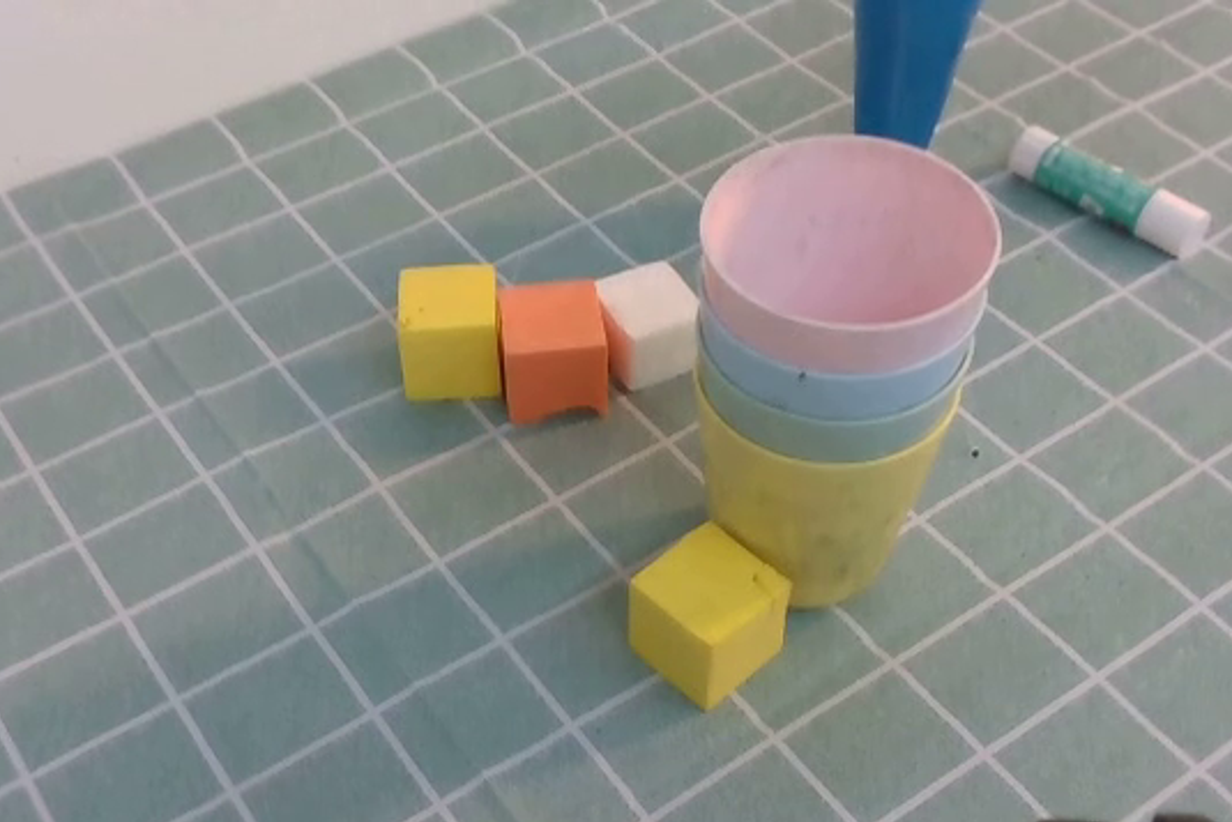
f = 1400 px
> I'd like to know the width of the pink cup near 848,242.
76 millimeters
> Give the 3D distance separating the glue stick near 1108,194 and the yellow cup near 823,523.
262 millimeters
